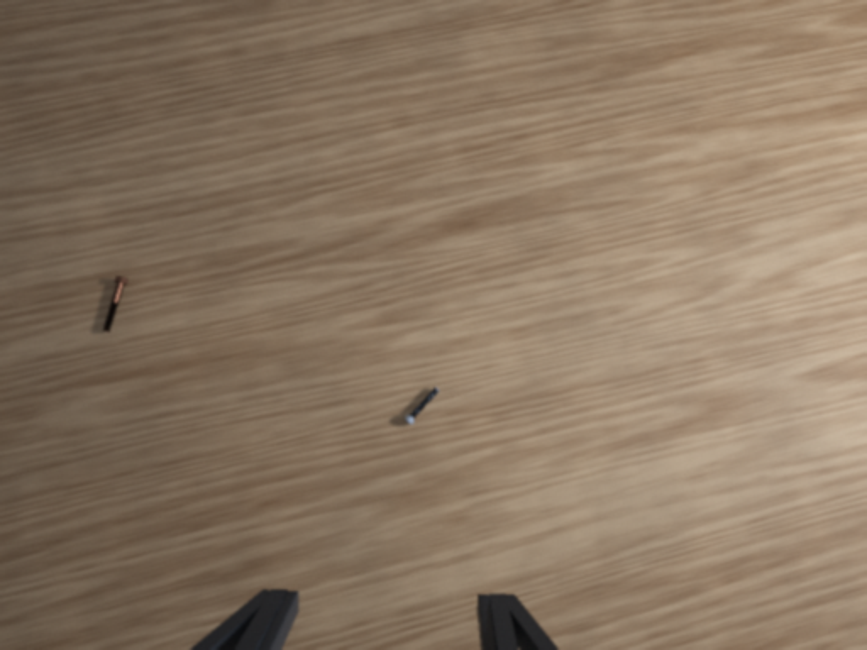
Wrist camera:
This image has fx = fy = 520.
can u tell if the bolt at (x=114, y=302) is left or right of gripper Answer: left
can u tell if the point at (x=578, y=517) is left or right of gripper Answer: right
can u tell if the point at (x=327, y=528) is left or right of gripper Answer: left
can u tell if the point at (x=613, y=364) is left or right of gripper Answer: right
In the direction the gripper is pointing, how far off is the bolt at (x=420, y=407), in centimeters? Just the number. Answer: 24.0
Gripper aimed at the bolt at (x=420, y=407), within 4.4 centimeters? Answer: yes
